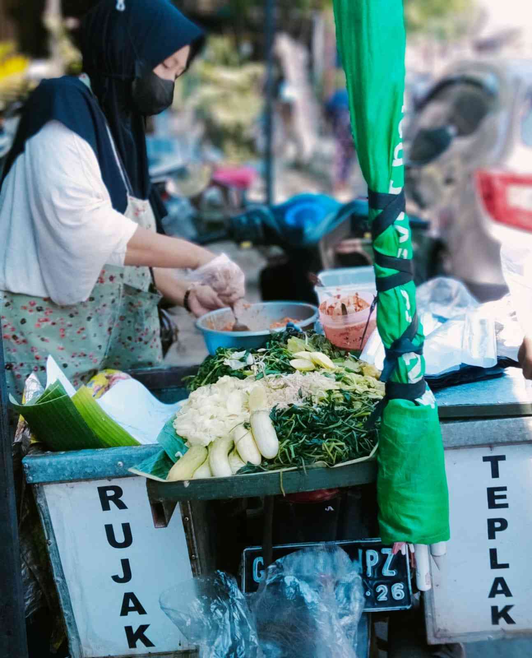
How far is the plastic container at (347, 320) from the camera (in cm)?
241.0
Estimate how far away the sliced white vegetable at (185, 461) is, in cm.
181.8
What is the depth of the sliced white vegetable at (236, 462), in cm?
183.4
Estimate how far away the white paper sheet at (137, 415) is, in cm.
239.3
